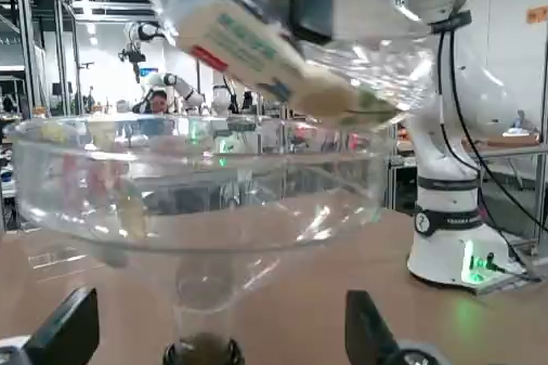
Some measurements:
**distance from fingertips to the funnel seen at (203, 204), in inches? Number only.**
2.8

